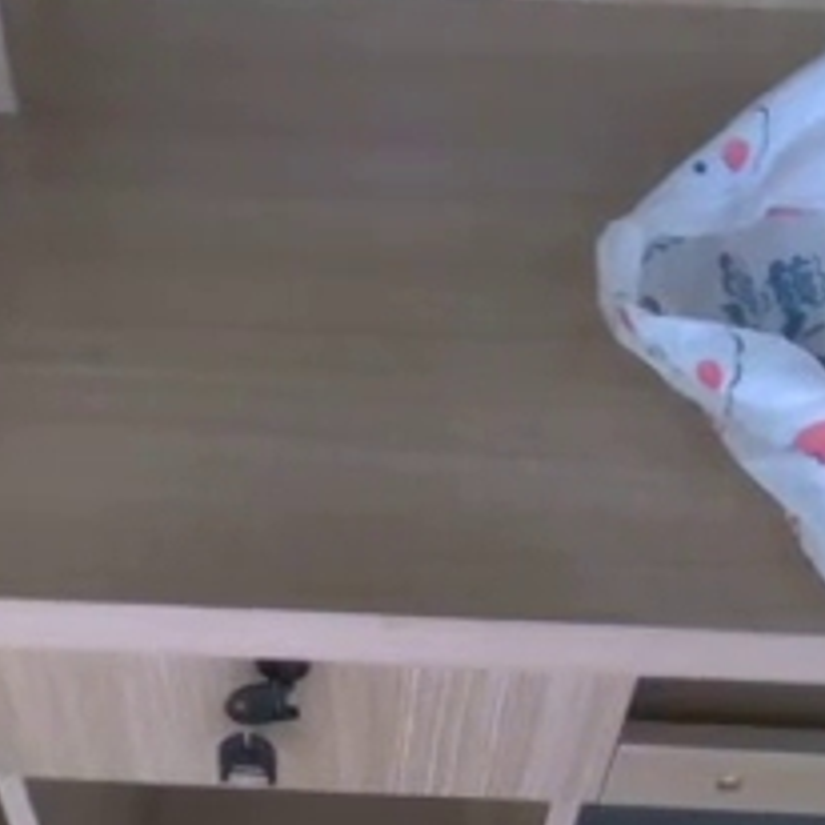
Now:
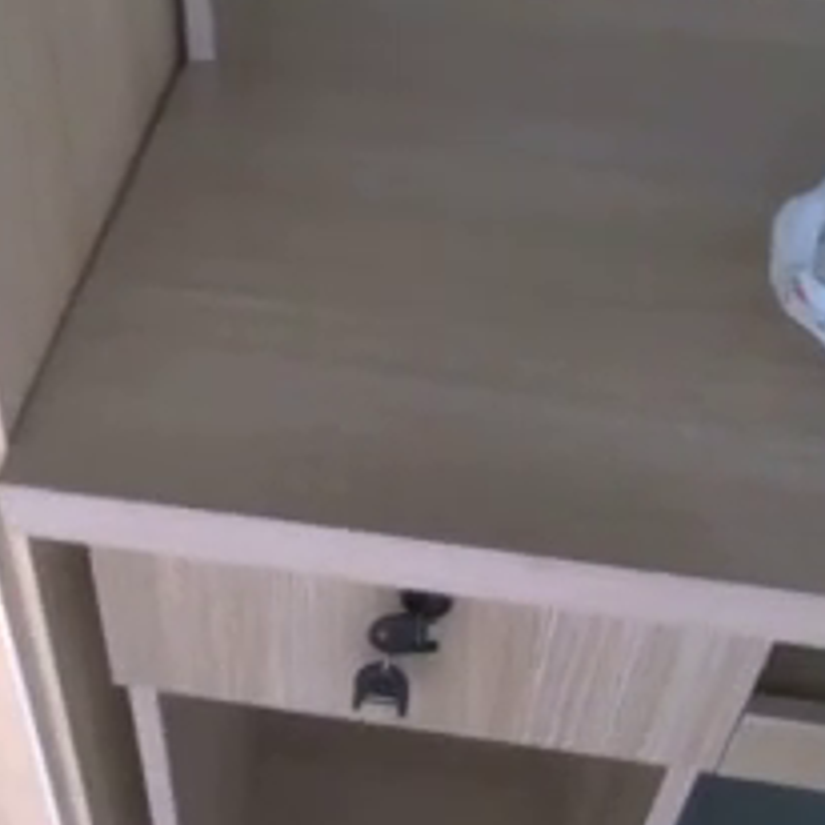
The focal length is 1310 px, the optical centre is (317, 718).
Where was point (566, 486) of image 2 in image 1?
[413, 537]
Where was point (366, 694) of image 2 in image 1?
[231, 765]
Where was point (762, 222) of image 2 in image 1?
[585, 247]
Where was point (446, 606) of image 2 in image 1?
[304, 672]
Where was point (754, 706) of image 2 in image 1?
[628, 736]
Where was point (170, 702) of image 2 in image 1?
[37, 787]
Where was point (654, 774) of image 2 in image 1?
[538, 810]
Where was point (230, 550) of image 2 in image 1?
[71, 638]
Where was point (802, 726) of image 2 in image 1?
[678, 751]
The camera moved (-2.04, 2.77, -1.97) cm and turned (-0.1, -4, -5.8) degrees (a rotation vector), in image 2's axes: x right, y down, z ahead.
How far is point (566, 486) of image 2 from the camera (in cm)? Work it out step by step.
Match in image 1: (413, 537)
Lens distortion: small
With the camera's turn undone = (413, 537) rotated by (0.1, 4, 5.8) degrees = (524, 549)
Parallax in y = 549 - 486 = 63 px
Pixels from centre = 549 - 718 = -169 px
Depth = (focal length × move down - pixels from centre × move ahead) / parallax = (1310 × 2.77 - (-169) × (-1.97)) / 63 = (3628.7 - 332.93) / 63 = 3295.77 / 63 = 52.3 cm
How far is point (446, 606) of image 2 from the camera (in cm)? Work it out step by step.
Match in image 1: (304, 672)
Lens distortion: small
With the camera's turn undone = (304, 672) rotated by (0.1, 4, 5.8) degrees = (400, 673)
Parallax in y = 673 - 606 = 67 px
Pixels from centre = 673 - 718 = -45 px
Depth = (focal length × move down - pixels from centre × move ahead) / parallax = (1310 × 2.77 - (-45) × (-1.97)) / 67 = (3628.7 - 88.65) / 67 = 3540.05 / 67 = 52.8 cm
